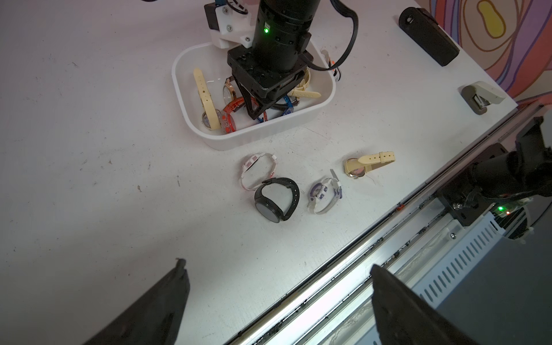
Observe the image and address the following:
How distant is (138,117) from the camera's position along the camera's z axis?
32.7 cm

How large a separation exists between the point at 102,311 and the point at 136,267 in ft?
0.181

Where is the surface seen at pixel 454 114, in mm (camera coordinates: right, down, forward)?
(385, -112, 416)

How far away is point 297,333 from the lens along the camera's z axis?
259mm

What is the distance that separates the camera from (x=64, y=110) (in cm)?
31.5

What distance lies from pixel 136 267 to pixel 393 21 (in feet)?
2.356

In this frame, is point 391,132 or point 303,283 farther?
point 391,132

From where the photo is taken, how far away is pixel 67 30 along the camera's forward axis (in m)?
0.364

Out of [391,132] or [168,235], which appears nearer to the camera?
[168,235]

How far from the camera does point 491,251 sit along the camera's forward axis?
324 mm

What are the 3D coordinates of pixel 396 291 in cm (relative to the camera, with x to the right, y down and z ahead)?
(4.7, 4.5, 7.6)

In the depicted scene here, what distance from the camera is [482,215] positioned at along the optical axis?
1.123 ft

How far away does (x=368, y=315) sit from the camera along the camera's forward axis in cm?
27.4

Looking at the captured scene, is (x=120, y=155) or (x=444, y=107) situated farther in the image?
(x=444, y=107)

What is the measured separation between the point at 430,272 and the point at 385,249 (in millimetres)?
74

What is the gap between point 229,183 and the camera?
12.23 inches

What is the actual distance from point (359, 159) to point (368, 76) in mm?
222
